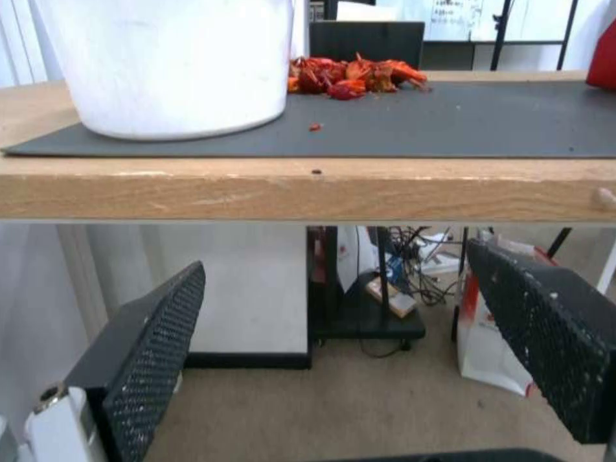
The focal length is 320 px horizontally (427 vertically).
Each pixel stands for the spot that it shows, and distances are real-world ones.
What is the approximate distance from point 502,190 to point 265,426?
0.928 m

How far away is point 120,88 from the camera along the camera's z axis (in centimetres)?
22.1

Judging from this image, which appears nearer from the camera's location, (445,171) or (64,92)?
(445,171)

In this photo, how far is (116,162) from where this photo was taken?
206 millimetres

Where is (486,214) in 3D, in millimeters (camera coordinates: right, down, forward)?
(108, -8, 191)

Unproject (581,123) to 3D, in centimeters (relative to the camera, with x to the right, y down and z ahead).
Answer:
(25.6, -7.5, 29.2)

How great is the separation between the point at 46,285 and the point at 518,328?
3.048ft

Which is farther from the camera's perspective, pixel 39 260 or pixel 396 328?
pixel 396 328

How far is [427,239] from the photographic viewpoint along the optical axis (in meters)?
1.727

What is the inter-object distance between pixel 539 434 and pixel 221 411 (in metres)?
0.967

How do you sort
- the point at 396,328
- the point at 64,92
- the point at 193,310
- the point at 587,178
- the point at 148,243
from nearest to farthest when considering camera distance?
1. the point at 193,310
2. the point at 587,178
3. the point at 64,92
4. the point at 148,243
5. the point at 396,328

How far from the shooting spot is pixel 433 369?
3.641ft

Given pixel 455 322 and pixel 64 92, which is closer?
pixel 64 92

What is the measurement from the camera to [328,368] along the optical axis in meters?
1.114

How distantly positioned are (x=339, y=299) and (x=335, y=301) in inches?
2.93

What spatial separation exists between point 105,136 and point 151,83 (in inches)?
2.60

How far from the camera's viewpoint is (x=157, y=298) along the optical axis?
9.3 centimetres

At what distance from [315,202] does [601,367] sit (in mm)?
143

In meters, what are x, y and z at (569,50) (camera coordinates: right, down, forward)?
(2.096, -1.086, 2.505)

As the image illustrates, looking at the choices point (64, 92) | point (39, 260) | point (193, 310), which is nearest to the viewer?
point (193, 310)

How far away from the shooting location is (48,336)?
0.745m

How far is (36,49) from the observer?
67.4 cm

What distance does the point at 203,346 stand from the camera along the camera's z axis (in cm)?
109.6
